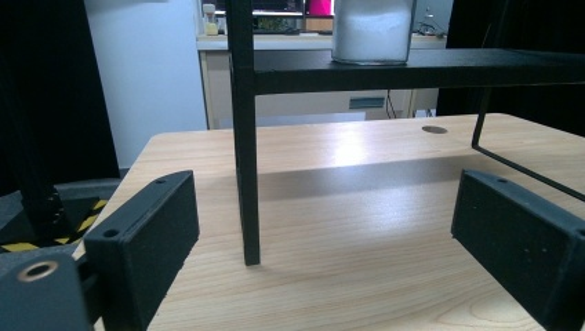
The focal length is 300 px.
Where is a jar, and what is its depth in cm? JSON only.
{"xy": [373, 32], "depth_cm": 19.6}
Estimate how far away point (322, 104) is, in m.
1.78
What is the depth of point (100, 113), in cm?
134.8
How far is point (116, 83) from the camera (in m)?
1.48
